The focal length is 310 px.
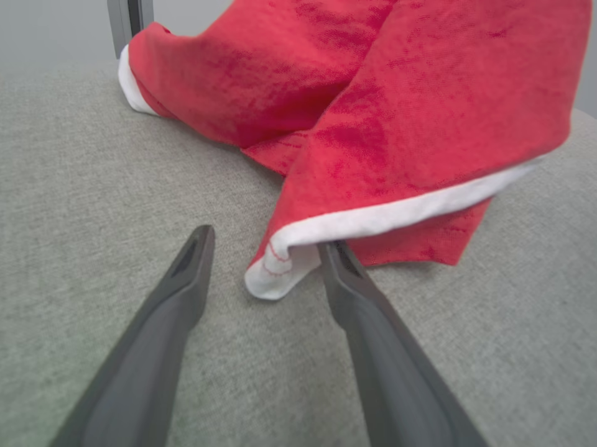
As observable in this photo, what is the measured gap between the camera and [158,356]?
0.066 meters

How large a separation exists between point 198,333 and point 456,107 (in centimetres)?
11.1

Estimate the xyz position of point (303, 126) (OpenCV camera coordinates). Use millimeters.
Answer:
(2, -41, 126)

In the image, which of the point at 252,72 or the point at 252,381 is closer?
the point at 252,381

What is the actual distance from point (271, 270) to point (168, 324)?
0.032 meters

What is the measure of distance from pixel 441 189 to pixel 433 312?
0.049m

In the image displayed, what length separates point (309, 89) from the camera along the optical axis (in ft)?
0.369

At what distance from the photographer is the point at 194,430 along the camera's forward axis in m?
0.077

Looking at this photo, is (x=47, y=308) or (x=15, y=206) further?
(x=15, y=206)

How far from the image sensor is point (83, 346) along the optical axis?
0.270ft

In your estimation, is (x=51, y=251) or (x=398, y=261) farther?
(x=398, y=261)

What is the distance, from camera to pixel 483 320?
0.123 m

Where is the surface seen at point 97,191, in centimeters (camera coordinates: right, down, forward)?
(-8.4, -1.3, 12.0)

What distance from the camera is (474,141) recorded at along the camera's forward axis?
105mm

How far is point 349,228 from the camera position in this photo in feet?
0.300

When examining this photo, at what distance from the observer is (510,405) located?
0.105 metres

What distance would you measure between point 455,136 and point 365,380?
0.082 m
